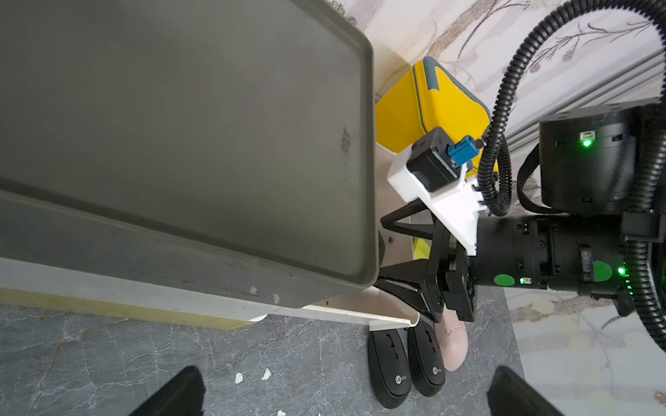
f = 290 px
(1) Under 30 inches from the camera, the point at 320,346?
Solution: Yes
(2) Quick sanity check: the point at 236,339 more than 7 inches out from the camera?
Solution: Yes
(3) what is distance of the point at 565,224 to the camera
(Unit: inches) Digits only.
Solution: 8.1
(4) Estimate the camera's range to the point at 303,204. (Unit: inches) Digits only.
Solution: 6.1
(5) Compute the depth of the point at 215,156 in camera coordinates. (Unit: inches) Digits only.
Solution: 5.4
